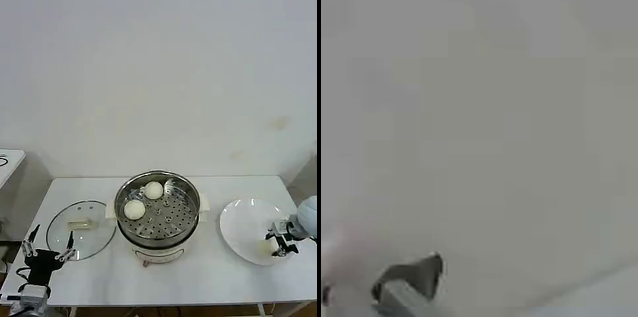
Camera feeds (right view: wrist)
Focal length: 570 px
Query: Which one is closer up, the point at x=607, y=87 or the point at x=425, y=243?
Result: The point at x=607, y=87 is closest.
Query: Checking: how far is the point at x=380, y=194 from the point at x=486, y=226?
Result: Approximately 0.140 m.
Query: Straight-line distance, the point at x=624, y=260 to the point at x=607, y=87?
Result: About 0.225 m.
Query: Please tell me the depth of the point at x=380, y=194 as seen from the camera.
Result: That's 0.743 m.
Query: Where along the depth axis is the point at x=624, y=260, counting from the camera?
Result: About 0.721 m.
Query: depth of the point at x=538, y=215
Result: It's about 0.721 m away.
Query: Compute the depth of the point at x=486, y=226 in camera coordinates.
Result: Around 0.736 m.
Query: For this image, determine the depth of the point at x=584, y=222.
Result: About 0.714 m.
